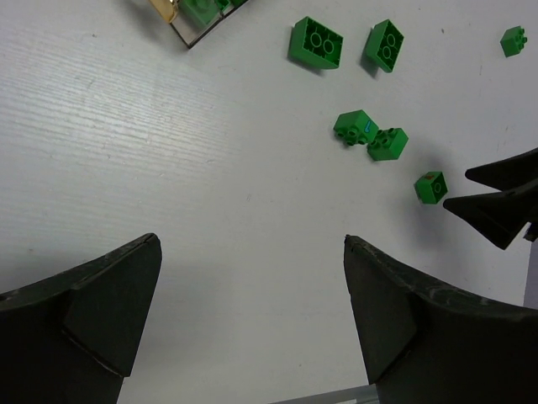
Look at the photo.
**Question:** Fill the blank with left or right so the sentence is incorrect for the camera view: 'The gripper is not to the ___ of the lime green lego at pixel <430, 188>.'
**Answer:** left

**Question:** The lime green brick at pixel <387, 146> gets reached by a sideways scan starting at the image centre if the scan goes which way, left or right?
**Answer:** right

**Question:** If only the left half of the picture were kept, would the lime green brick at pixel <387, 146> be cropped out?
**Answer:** yes

